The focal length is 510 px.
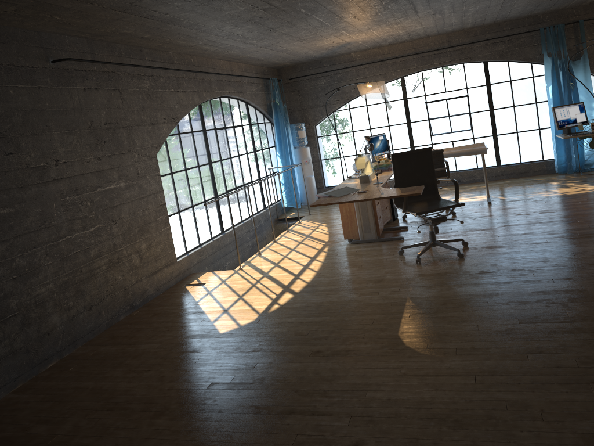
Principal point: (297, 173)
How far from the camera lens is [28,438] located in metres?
2.80

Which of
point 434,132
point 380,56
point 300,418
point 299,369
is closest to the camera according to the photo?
point 300,418

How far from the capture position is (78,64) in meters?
4.45

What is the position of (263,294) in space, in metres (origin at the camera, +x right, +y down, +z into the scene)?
(-0.30, 1.09, 4.59)

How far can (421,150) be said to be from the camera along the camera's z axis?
5.10 meters

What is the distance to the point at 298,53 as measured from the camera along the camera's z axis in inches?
307

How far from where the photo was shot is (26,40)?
3951mm

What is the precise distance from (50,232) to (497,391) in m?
3.27

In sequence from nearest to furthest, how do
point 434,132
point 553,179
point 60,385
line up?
point 60,385
point 553,179
point 434,132

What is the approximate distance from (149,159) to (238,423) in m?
3.26

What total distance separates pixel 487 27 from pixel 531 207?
3.44m

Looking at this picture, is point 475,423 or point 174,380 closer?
point 475,423

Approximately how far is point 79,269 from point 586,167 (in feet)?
24.1

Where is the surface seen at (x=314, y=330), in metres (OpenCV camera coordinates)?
(0.12, 1.11, 3.62)

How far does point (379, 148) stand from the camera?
728 cm

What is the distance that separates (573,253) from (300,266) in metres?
2.52

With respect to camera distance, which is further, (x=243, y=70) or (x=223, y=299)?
(x=243, y=70)

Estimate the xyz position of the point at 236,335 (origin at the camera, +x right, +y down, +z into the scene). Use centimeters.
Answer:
(-44, 119, 376)

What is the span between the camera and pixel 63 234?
4049mm

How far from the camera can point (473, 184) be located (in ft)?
27.9

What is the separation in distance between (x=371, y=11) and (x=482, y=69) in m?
16.4

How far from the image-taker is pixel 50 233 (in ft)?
12.9

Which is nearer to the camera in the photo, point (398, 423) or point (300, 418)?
point (398, 423)
